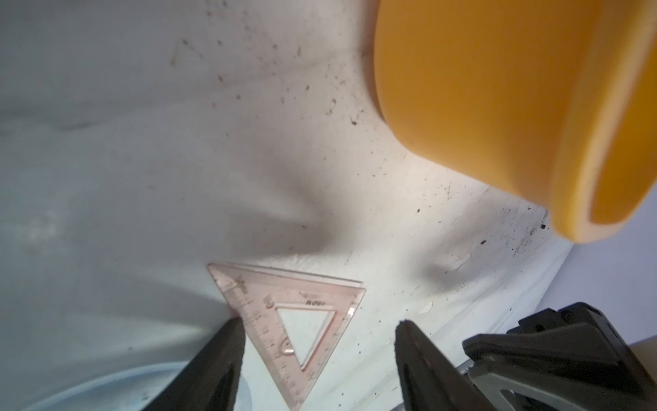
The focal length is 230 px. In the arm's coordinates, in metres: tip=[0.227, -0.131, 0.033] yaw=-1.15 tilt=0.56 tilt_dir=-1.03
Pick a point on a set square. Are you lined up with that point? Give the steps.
Set square: pixel (302, 290)
Going straight down, the gripper lands at: (301, 300)
Offset right in the picture ≈ 0.000 m
Offset up in the picture ≈ 0.005 m
Picture right, in the arm's axes = (cos(yaw), sin(yaw)) = (cos(-1.15), sin(-1.15)) = (0.408, -0.913)
Picture up, in the arm's axes = (-sin(yaw), cos(yaw)) = (0.913, 0.408)
Move = offset right · picture right + offset up · picture up = 0.000 · (0.408, -0.913) + 0.005 · (0.913, 0.408) = (0.005, 0.002) m
Goal = tip + move = (0.227, -0.131) + (0.005, 0.002) = (0.232, -0.129) m
Length of the move = √(0.005² + 0.002²) = 0.005 m
Lined up (within 0.02 m)? 0.005 < 0.02, so yes
